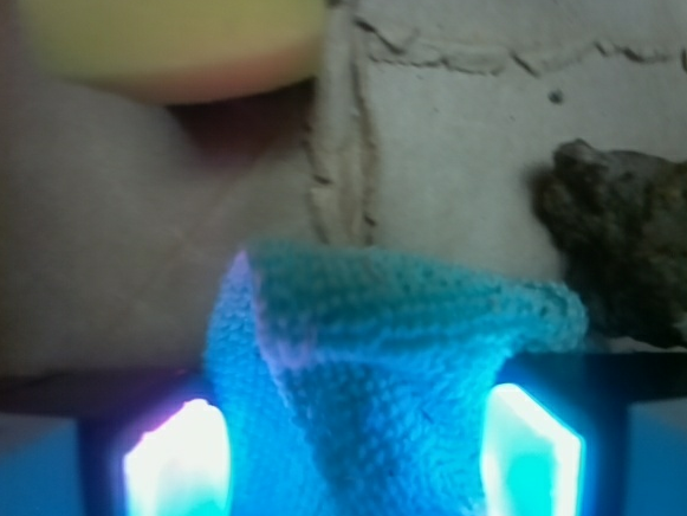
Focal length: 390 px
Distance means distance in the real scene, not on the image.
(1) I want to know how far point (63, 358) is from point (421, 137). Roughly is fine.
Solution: 7 centimeters.
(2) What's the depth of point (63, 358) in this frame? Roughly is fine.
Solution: 6 centimeters.
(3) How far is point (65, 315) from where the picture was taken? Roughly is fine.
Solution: 6 centimeters.
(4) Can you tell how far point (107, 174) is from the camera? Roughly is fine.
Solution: 6 centimeters.
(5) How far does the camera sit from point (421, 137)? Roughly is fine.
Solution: 7 centimeters.
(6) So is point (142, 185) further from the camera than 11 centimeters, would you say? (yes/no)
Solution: No.
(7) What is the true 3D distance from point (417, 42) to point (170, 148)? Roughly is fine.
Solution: 4 centimeters.
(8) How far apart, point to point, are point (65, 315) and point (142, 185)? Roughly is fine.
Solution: 3 centimeters.
